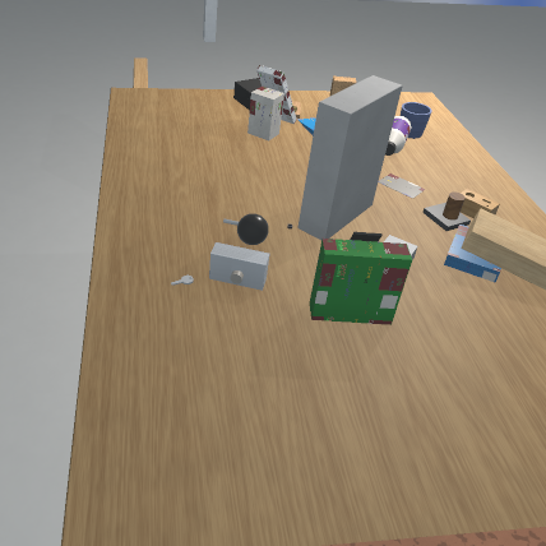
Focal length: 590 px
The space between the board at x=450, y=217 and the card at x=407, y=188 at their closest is 1.9 inches.
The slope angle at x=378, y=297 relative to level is 90 deg.
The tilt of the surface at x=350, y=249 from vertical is 89 deg.
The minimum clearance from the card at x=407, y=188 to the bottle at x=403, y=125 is 2.3 inches.
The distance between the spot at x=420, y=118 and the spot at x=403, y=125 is 2.5 inches.
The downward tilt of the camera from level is 40 deg.
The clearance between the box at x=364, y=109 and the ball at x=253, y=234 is 2.9 inches.
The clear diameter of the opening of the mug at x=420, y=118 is 2.5 inches.
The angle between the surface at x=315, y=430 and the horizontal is 0 deg.
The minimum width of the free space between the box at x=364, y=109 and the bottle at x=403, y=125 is 7.2 inches.
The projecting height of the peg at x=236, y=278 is 0.4 inches.
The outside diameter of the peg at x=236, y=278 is 0.8 inches.
